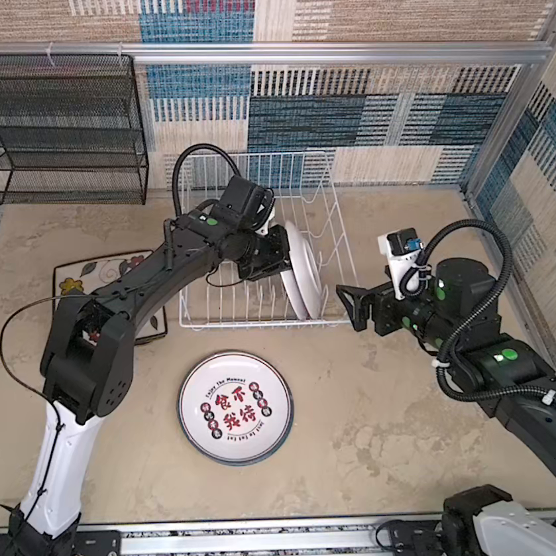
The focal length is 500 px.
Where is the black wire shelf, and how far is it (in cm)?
(42, 128), 111.2 cm
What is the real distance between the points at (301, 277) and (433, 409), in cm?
32.9
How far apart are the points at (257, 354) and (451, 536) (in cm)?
39.8
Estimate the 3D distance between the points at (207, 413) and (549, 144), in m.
0.83
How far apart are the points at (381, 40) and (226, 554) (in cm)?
93.9
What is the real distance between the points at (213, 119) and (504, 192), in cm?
68.5
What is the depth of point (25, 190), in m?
1.24
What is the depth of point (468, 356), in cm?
57.5
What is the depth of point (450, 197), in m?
1.24
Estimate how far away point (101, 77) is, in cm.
101.1
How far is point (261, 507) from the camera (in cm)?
80.1
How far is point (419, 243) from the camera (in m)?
0.65
